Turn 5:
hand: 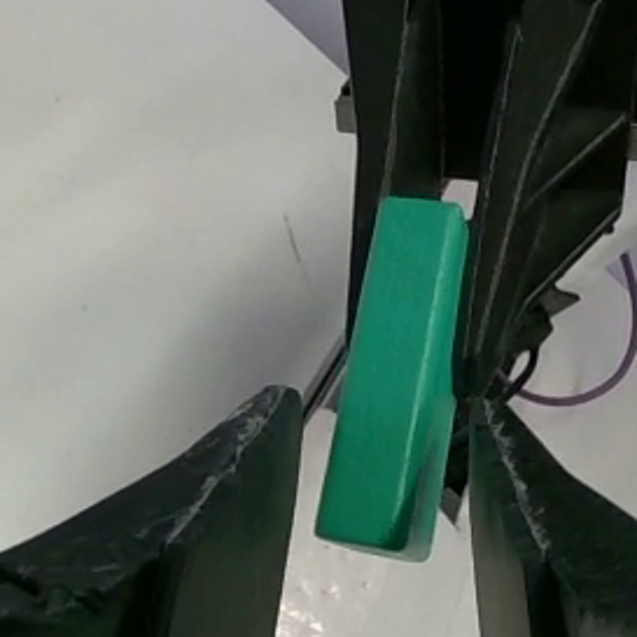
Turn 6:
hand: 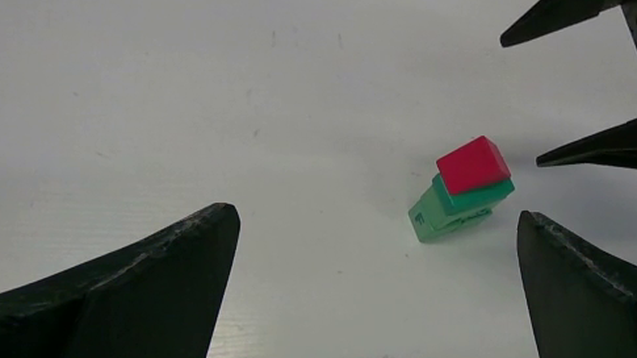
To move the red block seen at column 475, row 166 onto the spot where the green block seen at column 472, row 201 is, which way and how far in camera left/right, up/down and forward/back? 1 mm to the left / 27 mm down / 15 mm forward
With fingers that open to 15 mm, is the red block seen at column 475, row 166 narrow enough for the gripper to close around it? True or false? false
